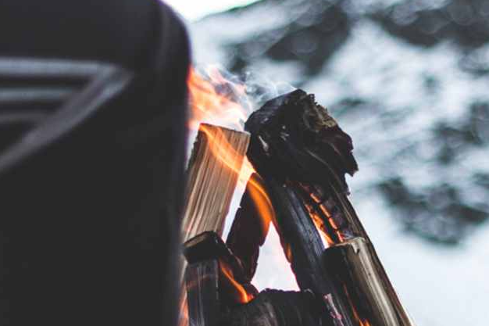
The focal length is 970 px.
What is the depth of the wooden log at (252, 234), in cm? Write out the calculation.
Edges: (254, 173), (248, 283)
Real span: about 33.5 cm
Span in the image = sqrt((254 - 248)^2 + (283 - 173)^2) = 110 px
Distance from the camera = focal length * real span / span in the image = 970 * 33.5 / 110 = 295.4 cm
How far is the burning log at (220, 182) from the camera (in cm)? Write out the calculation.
Edges: (210, 124), (185, 242)
Real span: about 33.9 cm
Span in the image = sqrt((210 - 185)^2 + (242 - 124)^2) = 121 px
Distance from the camera = focal length * real span / span in the image = 970 * 33.9 / 121 = 271.8 cm
